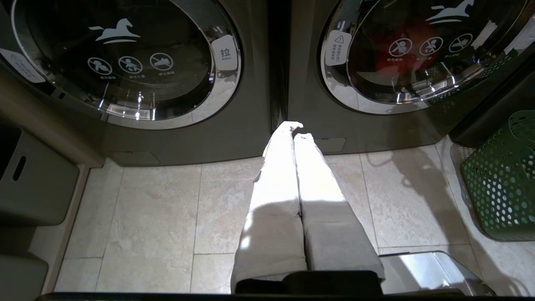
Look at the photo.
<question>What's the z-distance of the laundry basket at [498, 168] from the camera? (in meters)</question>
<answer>0.893 m</answer>
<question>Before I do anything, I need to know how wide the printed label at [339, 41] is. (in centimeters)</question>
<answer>5.6 cm</answer>
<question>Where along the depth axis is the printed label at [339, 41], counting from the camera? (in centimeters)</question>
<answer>64.0 cm</answer>
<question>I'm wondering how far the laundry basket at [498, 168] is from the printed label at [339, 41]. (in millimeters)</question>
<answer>717 mm</answer>
